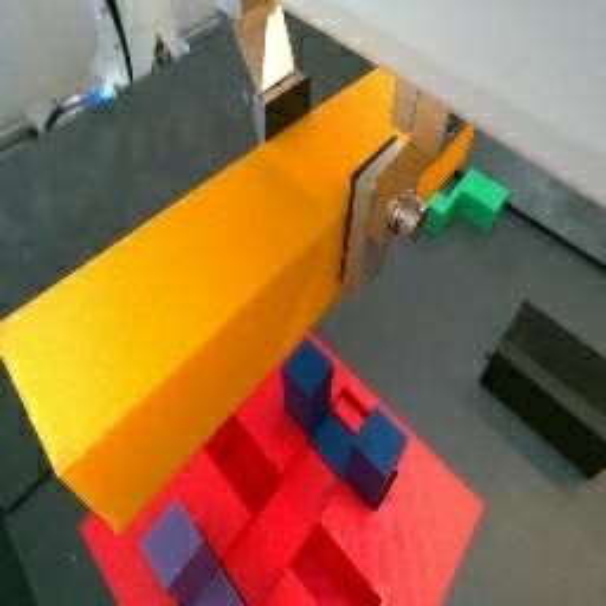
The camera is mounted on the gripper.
Along the camera's viewing axis, how much farther is point x=323, y=465 than point x=86, y=427 in mm? -> 237
Could you estimate how far point x=240, y=555 is from the camera in mm? -> 290
If you measured from the camera, how much farther would point x=173, y=48 be than point x=339, y=387 in mm? -> 197
Which is closer to where the photo was taken from, point x=69, y=413 or point x=571, y=512? -> point x=69, y=413
